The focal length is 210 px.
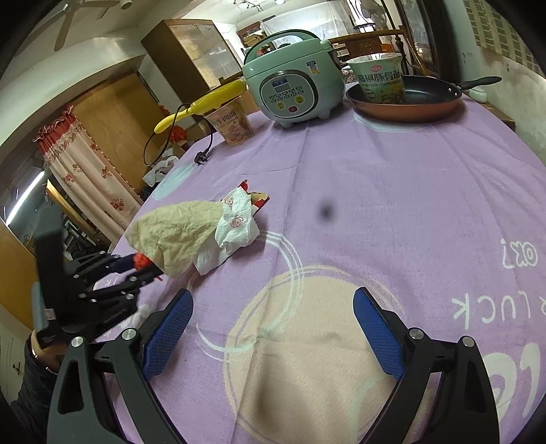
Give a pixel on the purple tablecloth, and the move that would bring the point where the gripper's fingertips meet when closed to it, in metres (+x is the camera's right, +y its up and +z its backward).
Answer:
[392,191], offset (0.126, 0.081, -0.068)

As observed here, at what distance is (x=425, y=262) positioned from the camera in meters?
0.137

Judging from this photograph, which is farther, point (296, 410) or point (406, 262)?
point (406, 262)

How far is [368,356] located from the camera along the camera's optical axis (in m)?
0.116

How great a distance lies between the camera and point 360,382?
106mm

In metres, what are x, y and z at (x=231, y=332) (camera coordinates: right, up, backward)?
(-0.040, -0.093, -0.177)

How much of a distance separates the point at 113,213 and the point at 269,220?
1869 millimetres

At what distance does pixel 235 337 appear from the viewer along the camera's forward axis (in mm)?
172

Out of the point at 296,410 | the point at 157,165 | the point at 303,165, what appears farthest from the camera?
the point at 157,165

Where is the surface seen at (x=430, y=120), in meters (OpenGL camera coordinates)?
(0.257, 0.184, -0.237)

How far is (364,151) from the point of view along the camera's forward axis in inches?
10.31

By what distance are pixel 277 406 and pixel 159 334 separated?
0.107 m

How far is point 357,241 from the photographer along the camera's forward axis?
181 mm

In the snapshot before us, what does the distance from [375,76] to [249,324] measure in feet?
1.317

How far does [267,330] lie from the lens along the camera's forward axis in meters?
0.164

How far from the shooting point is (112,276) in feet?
1.204

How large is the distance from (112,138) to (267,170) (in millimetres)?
2062

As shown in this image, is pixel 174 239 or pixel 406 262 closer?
pixel 406 262
